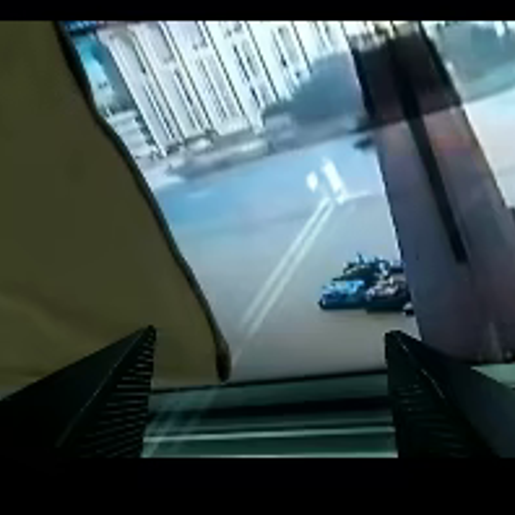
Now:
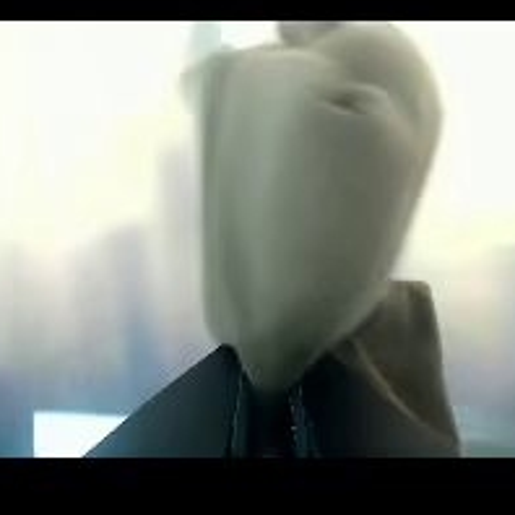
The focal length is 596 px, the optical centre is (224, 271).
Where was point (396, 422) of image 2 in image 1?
on the gripper
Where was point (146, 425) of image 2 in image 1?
on the gripper
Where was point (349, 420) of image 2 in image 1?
on the gripper
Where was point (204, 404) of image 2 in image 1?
on the gripper
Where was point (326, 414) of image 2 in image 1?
on the gripper
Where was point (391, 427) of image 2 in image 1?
on the gripper
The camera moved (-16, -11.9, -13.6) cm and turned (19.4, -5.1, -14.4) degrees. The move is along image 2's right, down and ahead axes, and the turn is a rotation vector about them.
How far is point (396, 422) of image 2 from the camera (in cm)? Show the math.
Same point in image 1: it moves with the camera, so can't triangulate
Depth ~ 11.4 cm
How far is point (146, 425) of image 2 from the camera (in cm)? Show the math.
Same point in image 1: it moves with the camera, so can't triangulate
Depth ~ 11.3 cm
